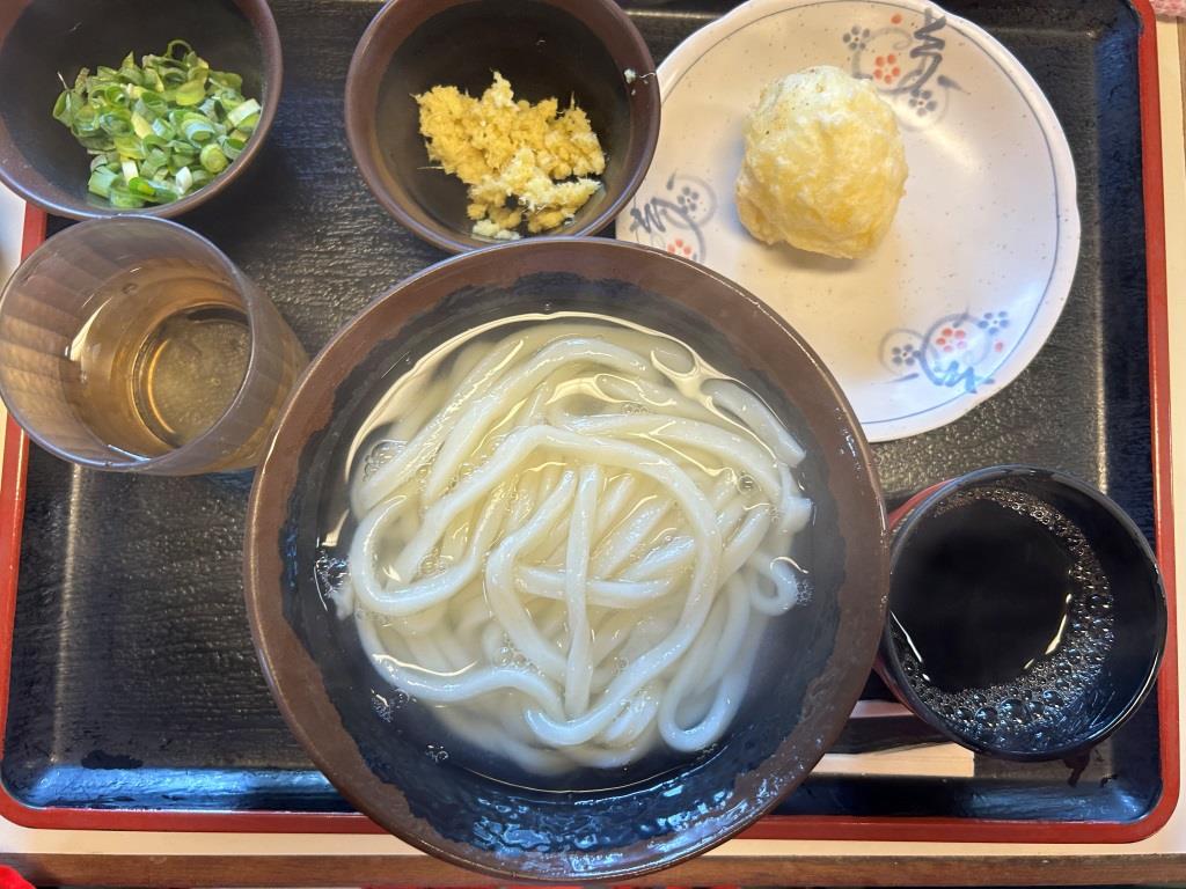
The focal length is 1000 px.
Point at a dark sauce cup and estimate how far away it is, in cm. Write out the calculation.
Location: (1020, 612)
Edge pixels: (951, 480), (1091, 746)
Size in pixels = √((1091 − 951)² + (746 − 480)²) = 301 px
Real size ≈ 8.2 cm
Distance from the camera = focal length × real size ÷ size in pixels = 1000 × 8.2 ÷ 301 = 27.2 cm
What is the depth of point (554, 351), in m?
0.26
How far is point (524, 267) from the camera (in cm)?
24.2
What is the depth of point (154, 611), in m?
0.29
